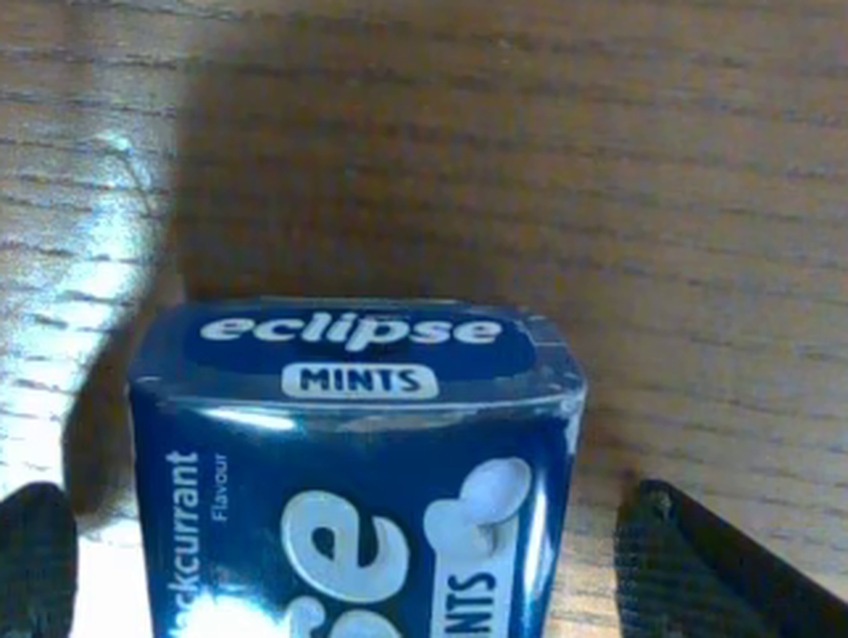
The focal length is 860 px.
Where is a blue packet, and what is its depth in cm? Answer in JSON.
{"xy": [359, 425], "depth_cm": 6.8}
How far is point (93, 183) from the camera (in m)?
0.089
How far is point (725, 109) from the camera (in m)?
0.083
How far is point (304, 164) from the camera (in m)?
0.087
